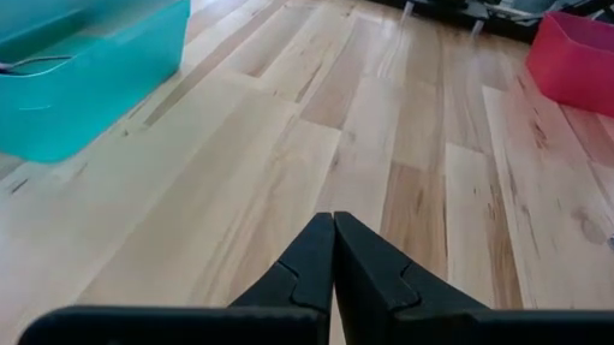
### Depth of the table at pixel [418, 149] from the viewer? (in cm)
32.5 centimeters

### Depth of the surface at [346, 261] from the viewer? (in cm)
8.4 centimeters

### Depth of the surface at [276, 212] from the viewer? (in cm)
24.5 centimeters

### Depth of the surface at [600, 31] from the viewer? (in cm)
49.3 centimeters

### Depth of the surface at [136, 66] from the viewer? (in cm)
28.1 centimeters

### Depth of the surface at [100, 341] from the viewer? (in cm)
3.4 centimeters

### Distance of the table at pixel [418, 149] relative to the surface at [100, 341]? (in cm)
31.3 centimeters

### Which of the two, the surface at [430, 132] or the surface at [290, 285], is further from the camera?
the surface at [430, 132]

